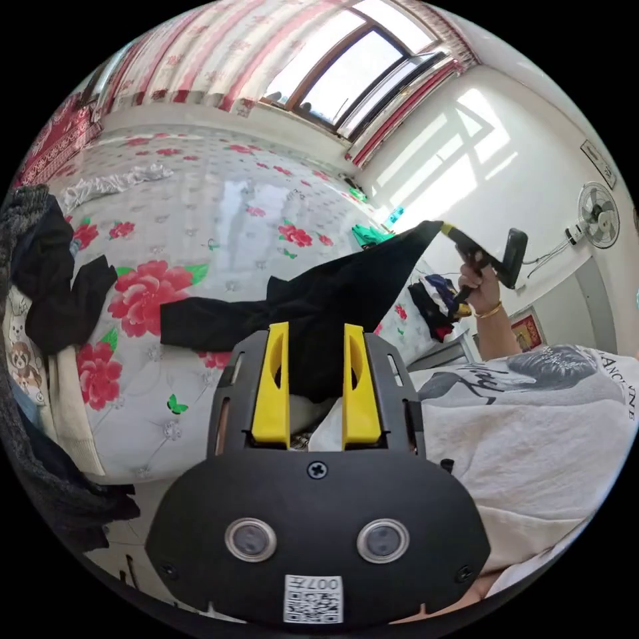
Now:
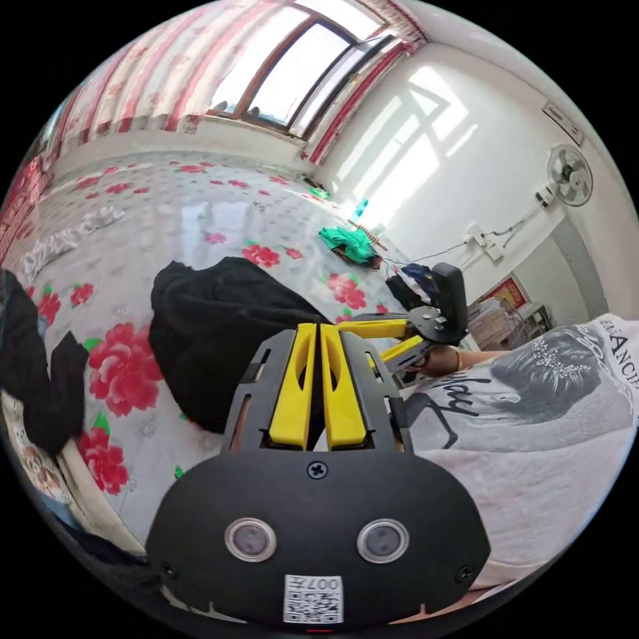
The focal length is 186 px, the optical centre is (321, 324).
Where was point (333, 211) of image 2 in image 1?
[368, 213]
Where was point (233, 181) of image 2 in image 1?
[278, 167]
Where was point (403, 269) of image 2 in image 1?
[426, 278]
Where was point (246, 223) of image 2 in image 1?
[285, 206]
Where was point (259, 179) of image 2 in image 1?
[302, 170]
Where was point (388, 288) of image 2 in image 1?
[409, 293]
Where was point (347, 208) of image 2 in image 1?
[382, 213]
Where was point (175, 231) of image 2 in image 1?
[219, 197]
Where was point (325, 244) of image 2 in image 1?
[356, 240]
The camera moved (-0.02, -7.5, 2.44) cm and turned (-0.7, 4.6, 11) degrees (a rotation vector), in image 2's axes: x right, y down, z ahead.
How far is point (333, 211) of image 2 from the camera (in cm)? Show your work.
In image 1: (368, 213)
Lens distortion: too large to triangulate
Estimated depth: about 149.3 cm
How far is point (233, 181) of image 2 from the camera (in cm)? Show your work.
In image 1: (278, 167)
Lens distortion: too large to triangulate
Estimated depth: about 97.4 cm
